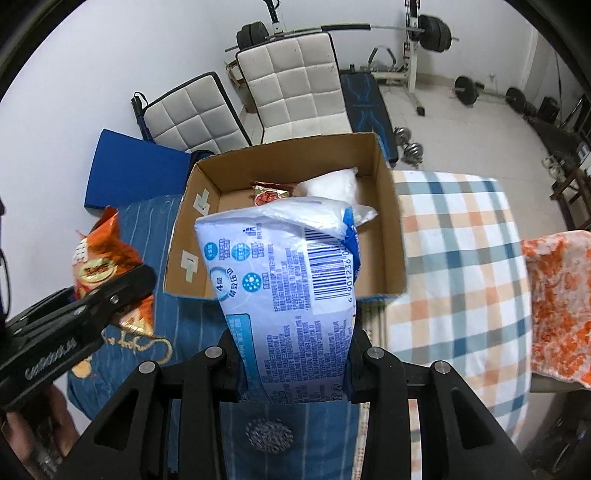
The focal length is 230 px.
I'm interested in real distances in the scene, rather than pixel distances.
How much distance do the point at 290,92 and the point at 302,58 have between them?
0.567 feet

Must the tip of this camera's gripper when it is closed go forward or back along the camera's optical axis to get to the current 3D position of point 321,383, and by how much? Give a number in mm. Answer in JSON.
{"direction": "back", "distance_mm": 46}

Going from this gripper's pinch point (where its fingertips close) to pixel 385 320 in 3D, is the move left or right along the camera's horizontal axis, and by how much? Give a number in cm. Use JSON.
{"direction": "right", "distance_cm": 14.0}

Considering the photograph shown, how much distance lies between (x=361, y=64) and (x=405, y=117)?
640mm

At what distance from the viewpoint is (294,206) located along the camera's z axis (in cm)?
8.3

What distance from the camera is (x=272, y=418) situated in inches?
11.86

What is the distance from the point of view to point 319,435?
275mm

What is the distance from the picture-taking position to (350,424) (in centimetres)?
27.2

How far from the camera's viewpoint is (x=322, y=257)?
0.262 feet

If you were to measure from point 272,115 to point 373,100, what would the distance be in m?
0.794

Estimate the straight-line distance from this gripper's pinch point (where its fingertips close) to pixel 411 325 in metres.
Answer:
0.265

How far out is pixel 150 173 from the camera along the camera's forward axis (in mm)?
713

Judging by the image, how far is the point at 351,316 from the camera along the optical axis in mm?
80

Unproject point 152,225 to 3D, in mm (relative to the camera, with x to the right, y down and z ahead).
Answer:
(-359, -61, 496)

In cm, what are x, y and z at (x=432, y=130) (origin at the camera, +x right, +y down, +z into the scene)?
(98.9, -85.1, 124.4)

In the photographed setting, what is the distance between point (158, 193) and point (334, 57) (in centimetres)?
88.2

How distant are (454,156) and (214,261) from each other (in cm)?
164.4

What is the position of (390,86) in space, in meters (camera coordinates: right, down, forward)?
(0.857, -1.454, 1.500)

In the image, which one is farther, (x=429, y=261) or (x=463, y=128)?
(x=463, y=128)

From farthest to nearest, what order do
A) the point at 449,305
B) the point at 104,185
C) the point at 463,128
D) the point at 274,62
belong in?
1. the point at 463,128
2. the point at 274,62
3. the point at 104,185
4. the point at 449,305

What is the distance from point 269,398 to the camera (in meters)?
0.085

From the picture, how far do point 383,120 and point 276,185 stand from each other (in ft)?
3.849

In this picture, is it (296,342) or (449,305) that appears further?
(449,305)

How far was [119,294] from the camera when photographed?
0.101 meters

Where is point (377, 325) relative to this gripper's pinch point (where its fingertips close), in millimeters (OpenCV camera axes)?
(127, 80, 192)

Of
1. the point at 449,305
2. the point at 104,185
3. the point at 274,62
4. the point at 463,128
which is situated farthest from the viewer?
the point at 463,128

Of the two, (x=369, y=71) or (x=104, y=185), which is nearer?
(x=104, y=185)
